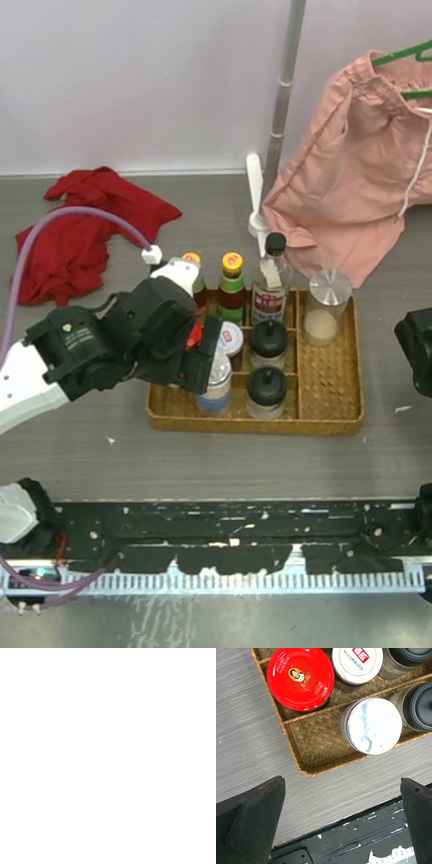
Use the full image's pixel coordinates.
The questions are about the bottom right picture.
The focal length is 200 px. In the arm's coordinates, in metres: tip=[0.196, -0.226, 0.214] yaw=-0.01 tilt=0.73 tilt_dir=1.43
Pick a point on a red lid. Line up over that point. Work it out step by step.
Red lid: pixel (300, 677)
Where the gripper would land: (331, 749)
Error right in the picture ≈ -0.035 m
Error up in the picture ≈ 0.089 m
Picture right, in the arm's axes = (cos(yaw), sin(yaw)) = (cos(-0.01), sin(-0.01)) = (1.000, -0.010)
Picture up, in the arm's axes = (-sin(yaw), cos(yaw)) = (0.010, 1.000)
Move = error right × picture right + error up × picture up = -0.035 × (1.000, -0.010) + 0.089 × (0.010, 1.000) = (-0.034, 0.089) m
Target = tip + move = (0.196, -0.226) + (-0.034, 0.089) = (0.162, -0.137) m
Distance to move = √((-0.034)² + 0.089²) = 0.095 m
Lined up before the move (within 0.02 m)? 0.095 ≥ 0.02, so no
